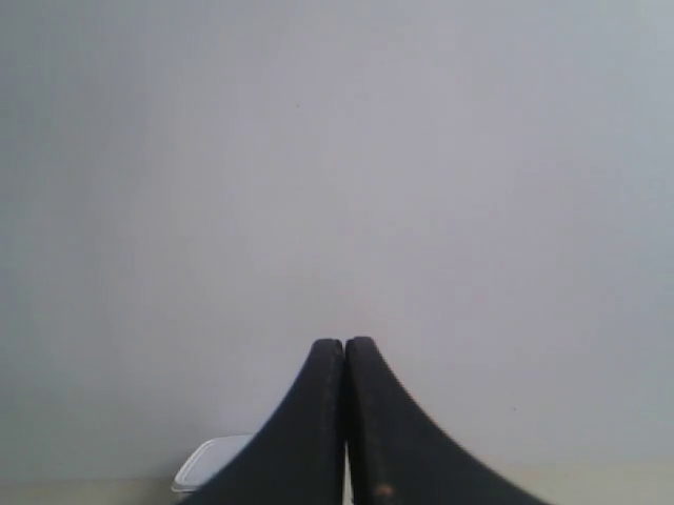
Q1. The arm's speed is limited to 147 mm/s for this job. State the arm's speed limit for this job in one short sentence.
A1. The arm's speed limit is 147 mm/s.

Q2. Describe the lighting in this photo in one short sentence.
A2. The lighting is dim and soft, with the left side darker than the right.

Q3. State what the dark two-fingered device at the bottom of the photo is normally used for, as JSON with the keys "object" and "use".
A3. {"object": "gripper", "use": "grasping and holding objects"}

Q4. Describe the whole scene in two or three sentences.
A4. A plain grey wall fills most of the view. At the bottom, dark gripper fingers point up in front of a pale, shallow, tray-like object with rounded corners. A strip of beige surface runs along the lower edge.

Q5. Of point (242, 468) and the container at (211, 463), which one is farther from the camera?
A5. container at (211, 463)

